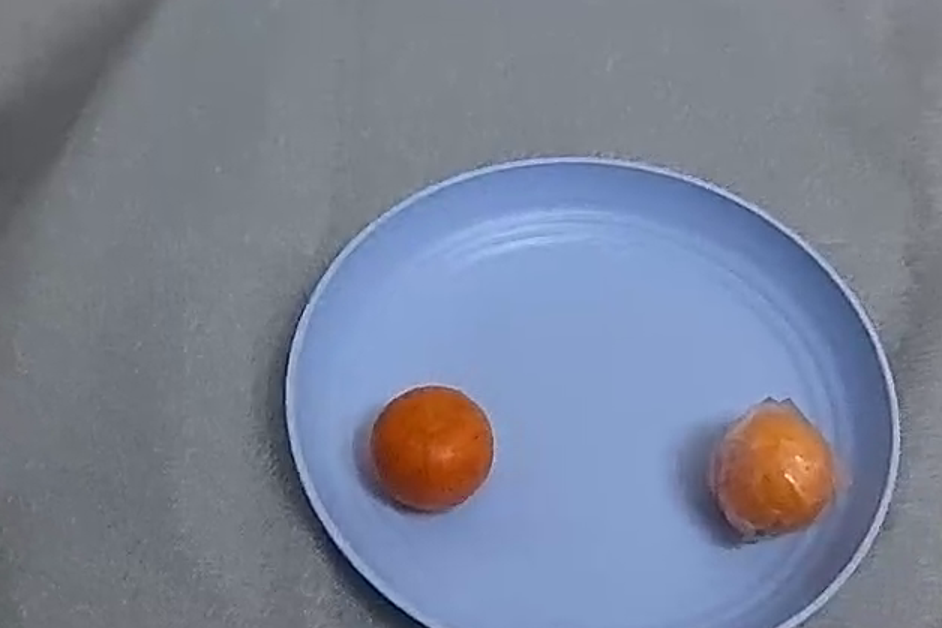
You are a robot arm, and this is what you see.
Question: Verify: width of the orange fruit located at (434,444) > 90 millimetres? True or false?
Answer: False

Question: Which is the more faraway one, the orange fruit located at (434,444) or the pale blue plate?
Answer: pale blue plate

